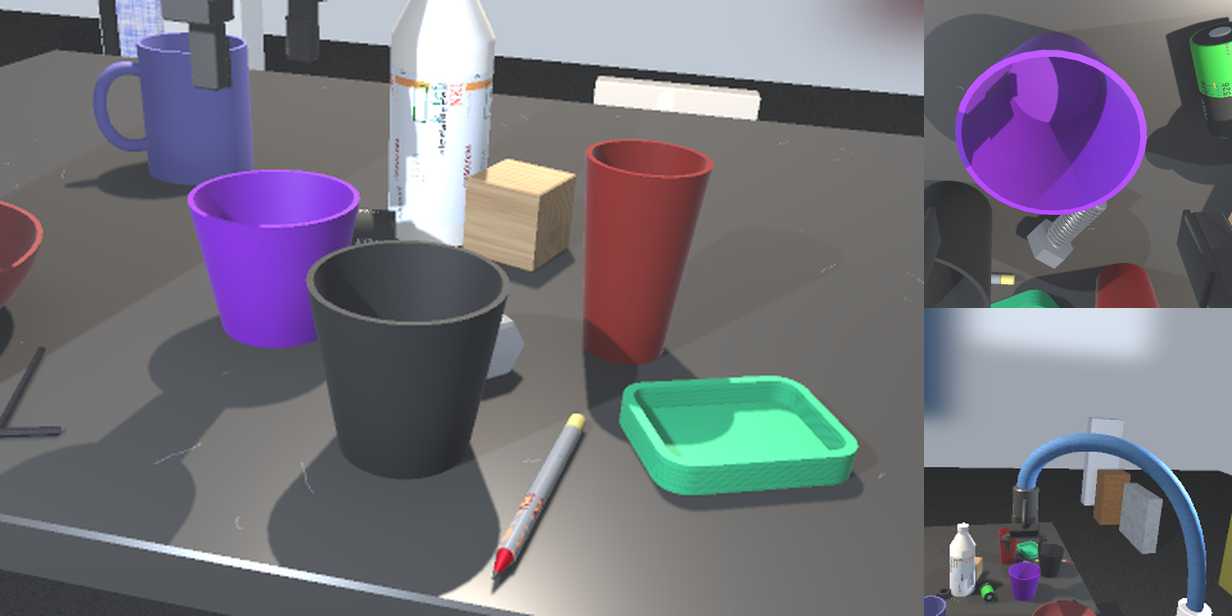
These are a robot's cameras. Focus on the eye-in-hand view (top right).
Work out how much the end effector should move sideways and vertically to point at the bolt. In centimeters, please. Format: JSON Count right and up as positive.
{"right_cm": 0.4, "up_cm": -11.9}
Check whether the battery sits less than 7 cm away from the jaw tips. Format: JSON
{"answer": false}
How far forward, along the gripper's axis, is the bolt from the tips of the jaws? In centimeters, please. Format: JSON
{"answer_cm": 11.8}
